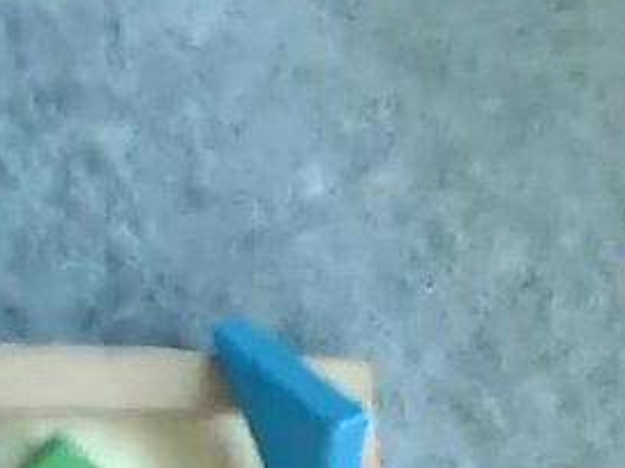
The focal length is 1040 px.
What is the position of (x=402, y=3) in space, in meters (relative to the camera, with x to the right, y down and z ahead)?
(0.020, -0.052, 0.241)

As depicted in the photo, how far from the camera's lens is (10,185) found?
17.7 cm

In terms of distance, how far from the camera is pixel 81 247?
7.12 inches

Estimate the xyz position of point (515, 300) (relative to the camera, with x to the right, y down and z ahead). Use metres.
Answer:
(0.046, 0.015, 0.234)

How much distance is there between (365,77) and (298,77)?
1.7cm

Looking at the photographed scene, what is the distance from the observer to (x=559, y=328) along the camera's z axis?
0.240m

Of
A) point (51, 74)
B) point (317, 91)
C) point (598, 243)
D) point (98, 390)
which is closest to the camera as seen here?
point (98, 390)

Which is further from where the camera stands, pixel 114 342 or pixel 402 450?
pixel 402 450

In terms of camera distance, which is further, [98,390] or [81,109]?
[81,109]

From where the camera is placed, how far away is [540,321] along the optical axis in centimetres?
23.7

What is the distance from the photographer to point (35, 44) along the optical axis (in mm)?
187

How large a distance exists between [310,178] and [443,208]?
3.5 cm

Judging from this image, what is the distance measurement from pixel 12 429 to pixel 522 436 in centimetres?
11.2

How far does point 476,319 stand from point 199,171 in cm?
7.0

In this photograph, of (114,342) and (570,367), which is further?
(570,367)

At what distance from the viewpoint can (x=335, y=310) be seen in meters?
0.206

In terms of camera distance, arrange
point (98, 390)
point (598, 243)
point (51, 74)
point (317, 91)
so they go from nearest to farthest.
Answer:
1. point (98, 390)
2. point (51, 74)
3. point (317, 91)
4. point (598, 243)

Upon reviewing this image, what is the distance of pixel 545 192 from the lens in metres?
0.251

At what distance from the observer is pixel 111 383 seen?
0.167m

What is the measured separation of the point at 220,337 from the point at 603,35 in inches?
6.09

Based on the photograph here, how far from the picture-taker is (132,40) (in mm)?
198

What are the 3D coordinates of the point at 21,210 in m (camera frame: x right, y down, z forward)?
(-0.048, -0.003, 0.177)

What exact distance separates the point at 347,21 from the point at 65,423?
0.110m
